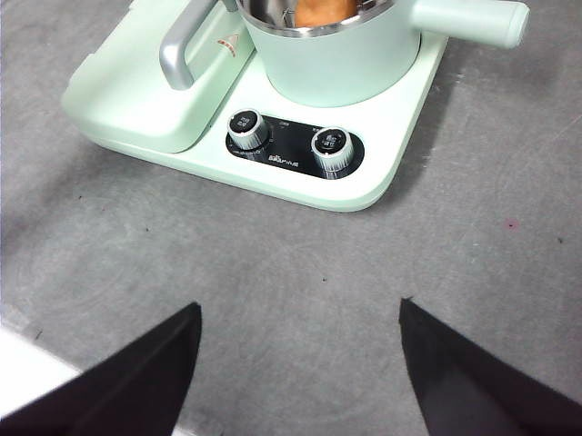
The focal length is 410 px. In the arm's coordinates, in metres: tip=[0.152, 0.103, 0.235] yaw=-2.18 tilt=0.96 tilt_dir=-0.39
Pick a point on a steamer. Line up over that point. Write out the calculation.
Steamer: at (345, 54)
Where the gripper would land: (386, 409)
Offset right in the image ≈ 0.010 m, after correcting for the viewing angle (in raw pixels, the point is left of the landing spot)
Offset up in the image ≈ 0.240 m
Image right, in the arm's axes = (cos(yaw), sin(yaw)) = (cos(-2.18), sin(-2.18)) = (-0.572, -0.820)
Image up, in the arm's axes = (-sin(yaw), cos(yaw)) = (0.820, -0.572)
Move = offset right × image right + offset up × image up = 0.010 × (-0.572, -0.820) + 0.240 × (0.820, -0.572) = (0.191, -0.145) m
New position = tip + move = (0.152, 0.103) + (0.191, -0.145) = (0.343, -0.042) m
Distance to move = √(0.191² + (-0.145)²) = 0.240 m
Lined up to begin with (within 0.02 m)? 0.240 ≥ 0.02, so no
